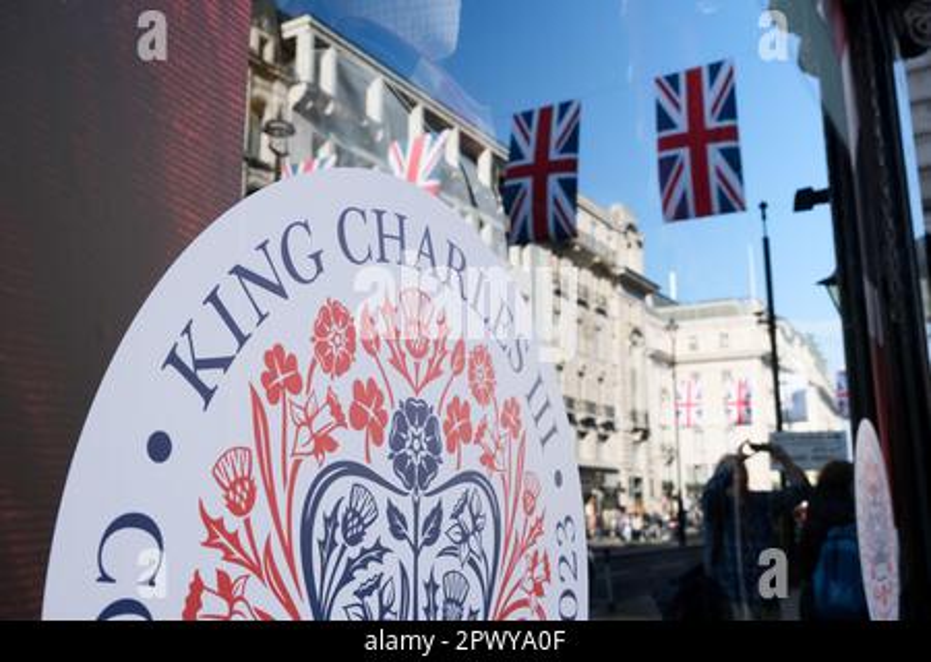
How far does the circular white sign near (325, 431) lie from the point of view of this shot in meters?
From the lens, the circular white sign near (325, 431) is about 1.18 m away.

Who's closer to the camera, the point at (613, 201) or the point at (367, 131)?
Of the point at (613, 201) and the point at (367, 131), the one in front from the camera's view is the point at (367, 131).

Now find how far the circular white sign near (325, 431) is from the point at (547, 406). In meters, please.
Going straight from the point at (547, 406) to the circular white sign near (325, 431) covers 0.31 m.

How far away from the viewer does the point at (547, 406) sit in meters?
In camera coordinates, the point at (547, 406) has a depth of 1.41 m.

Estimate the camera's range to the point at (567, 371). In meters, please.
Looking through the camera, the point at (567, 371) is about 1.46 m away.

